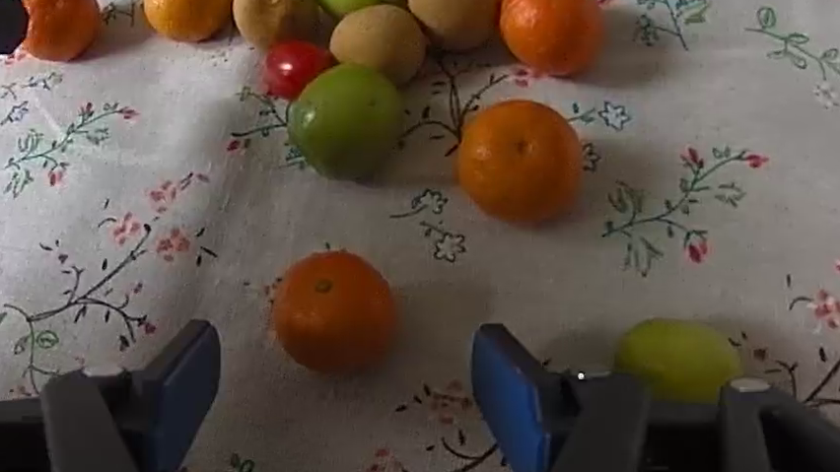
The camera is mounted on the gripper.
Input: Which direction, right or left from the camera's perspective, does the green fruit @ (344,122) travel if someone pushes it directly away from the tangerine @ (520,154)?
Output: left
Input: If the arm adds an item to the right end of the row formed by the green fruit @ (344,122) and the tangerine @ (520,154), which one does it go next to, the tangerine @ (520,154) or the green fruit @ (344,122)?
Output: the tangerine
